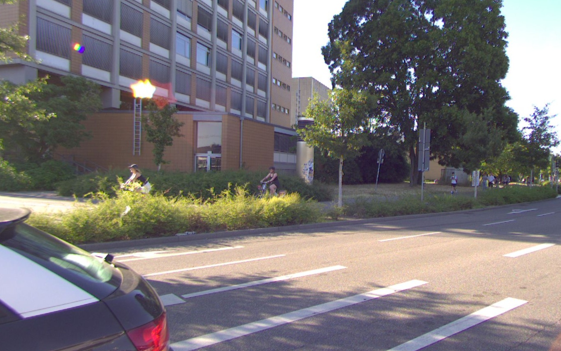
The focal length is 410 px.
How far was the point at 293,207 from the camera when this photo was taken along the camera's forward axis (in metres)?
12.8

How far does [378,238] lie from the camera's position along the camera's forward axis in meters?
10.2

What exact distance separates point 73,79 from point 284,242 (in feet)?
73.9

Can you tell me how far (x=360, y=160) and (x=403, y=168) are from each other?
510 cm

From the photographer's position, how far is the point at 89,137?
85.6ft

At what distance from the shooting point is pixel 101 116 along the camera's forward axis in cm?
3000

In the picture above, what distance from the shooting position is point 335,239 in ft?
33.0

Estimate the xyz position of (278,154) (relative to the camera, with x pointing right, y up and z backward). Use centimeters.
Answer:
(-14, 164, -3375)

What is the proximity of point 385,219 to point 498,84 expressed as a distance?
22613mm

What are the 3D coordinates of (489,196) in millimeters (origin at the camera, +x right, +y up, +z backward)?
(12109, -1160, -22732)

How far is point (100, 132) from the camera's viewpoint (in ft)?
98.5

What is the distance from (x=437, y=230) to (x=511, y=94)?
2568 cm

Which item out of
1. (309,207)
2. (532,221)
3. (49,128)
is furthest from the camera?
(49,128)

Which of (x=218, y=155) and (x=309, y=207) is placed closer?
(x=309, y=207)

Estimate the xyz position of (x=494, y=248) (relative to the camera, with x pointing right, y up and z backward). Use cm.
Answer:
(473, -154, -863)

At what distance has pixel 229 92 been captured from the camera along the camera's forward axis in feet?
163

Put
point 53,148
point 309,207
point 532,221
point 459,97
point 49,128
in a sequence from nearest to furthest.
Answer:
point 309,207, point 532,221, point 49,128, point 53,148, point 459,97

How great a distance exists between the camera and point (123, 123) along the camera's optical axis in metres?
29.4

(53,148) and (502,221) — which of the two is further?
(53,148)

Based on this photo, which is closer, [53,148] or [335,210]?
[335,210]

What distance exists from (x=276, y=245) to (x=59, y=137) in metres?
20.6

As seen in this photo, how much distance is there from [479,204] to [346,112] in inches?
441

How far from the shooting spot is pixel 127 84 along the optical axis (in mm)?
35676
